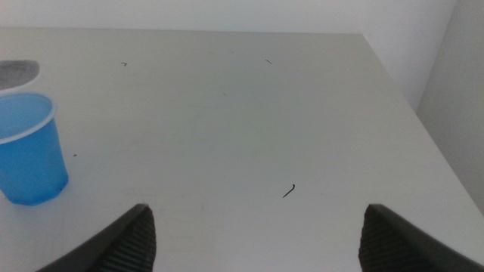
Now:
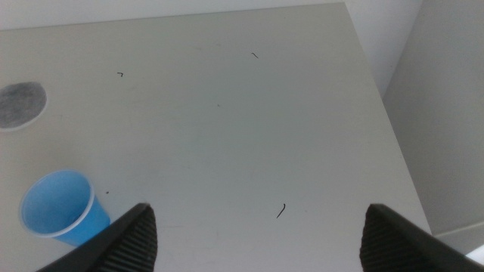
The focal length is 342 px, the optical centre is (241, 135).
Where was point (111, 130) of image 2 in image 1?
[99, 103]
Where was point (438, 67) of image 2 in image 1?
[463, 106]
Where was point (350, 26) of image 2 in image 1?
[369, 50]
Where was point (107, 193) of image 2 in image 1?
[75, 155]
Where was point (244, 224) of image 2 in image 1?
[240, 200]
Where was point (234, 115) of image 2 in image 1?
[241, 103]
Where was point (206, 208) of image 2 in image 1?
[193, 180]
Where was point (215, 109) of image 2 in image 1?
[220, 97]
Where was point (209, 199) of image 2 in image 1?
[199, 172]
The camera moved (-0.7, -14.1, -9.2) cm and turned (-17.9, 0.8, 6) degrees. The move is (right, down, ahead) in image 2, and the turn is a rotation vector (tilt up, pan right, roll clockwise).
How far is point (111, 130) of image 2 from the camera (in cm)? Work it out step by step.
Same point in image 1: (99, 103)
Lens distortion: small
Corrected for the turn = (99, 103) rotated by (17.9, -0.8, -6) degrees = (74, 5)
Shift in y = 5 - 130 = -125 px
Pixels from centre = 5 - 135 = -130 px
Depth = (focal length · move down - pixels from centre · move ahead) / shift = (342 · (-14.1) - (-130) · (-9.2)) / (-125) = (-4822.2 - 1196) / (-125) = -6018.2 / (-125) = 48.1 cm
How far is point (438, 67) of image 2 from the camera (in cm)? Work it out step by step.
Same point in image 1: (463, 106)
Lens distortion: small
Corrected for the turn = (463, 106) rotated by (17.9, -0.8, -6) degrees = (466, -33)
Shift in y = -33 - 67 = -100 px
Pixels from centre = -33 - 135 = -168 px
Depth = (focal length · move down - pixels from centre · move ahead) / shift = (342 · (-14.1) - (-168) · (-9.2)) / (-100) = (-4822.2 - 1545.6) / (-100) = -6367.8 / (-100) = 63.7 cm
